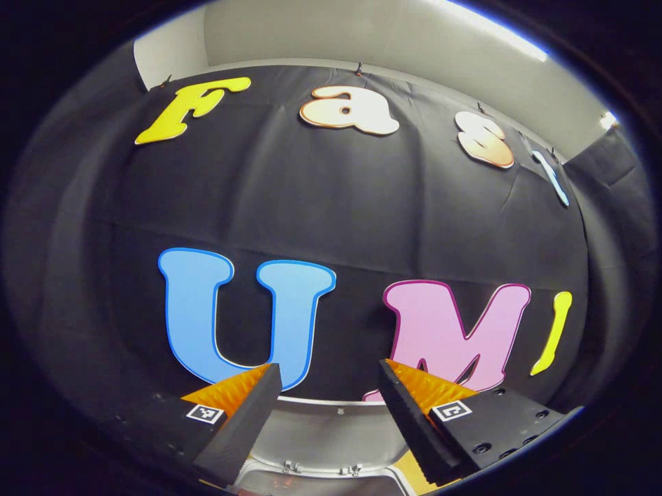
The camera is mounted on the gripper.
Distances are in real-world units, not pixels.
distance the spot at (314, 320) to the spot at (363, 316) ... 3.2in
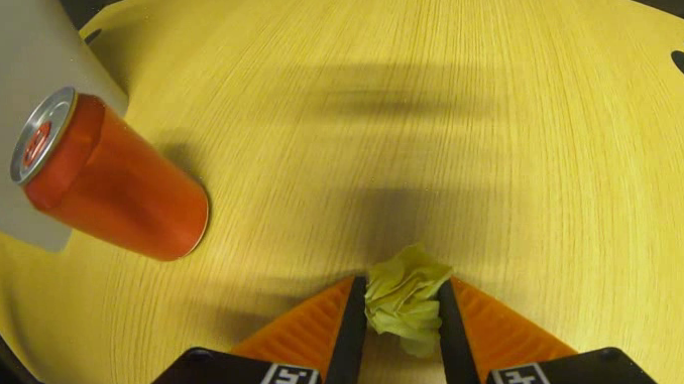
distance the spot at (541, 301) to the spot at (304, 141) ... 6.8in
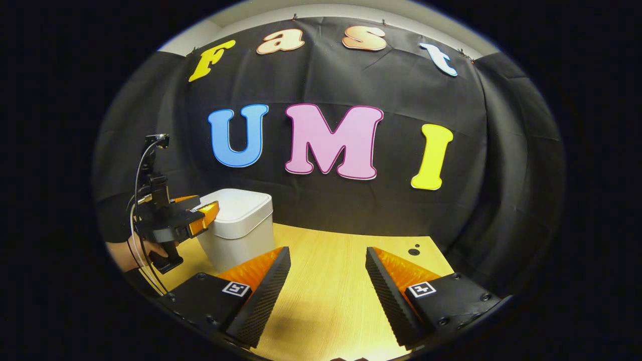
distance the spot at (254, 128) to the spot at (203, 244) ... 20.2in
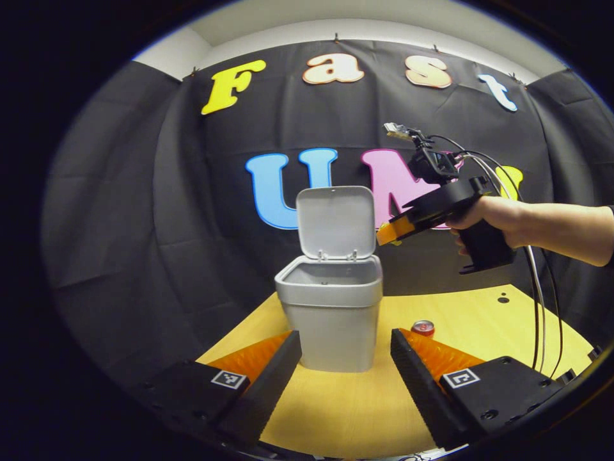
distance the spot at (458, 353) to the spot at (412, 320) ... 24.4in
